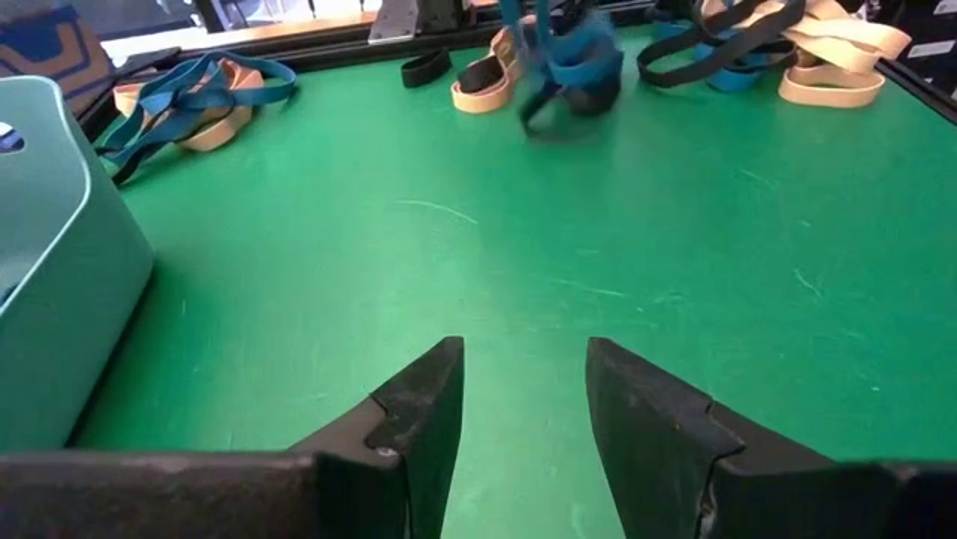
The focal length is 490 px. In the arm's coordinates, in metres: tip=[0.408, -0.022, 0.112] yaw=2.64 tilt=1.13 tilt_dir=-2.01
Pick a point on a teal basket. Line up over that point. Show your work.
Teal basket: pixel (75, 247)
Going straight down, the gripper lands at: (546, 525)
Offset right in the image ≈ -0.229 m
Offset up in the image ≈ 0.118 m
Image right, in the arm's axes = (cos(yaw), sin(yaw)) = (cos(2.64), sin(2.64)) = (-0.877, 0.481)
Image up, in the arm's axes = (-sin(yaw), cos(yaw)) = (-0.481, -0.877)
Move = offset right · image right + offset up · image up = -0.229 · (-0.877, 0.481) + 0.118 · (-0.481, -0.877) = (0.144, -0.214) m
Target = tip + move = (0.408, -0.022) + (0.144, -0.214) = (0.552, -0.236) m
Length of the move = √(0.144² + (-0.214)²) = 0.258 m
Lined up already (within 0.02 m)? 0.258 ≥ 0.02, so no
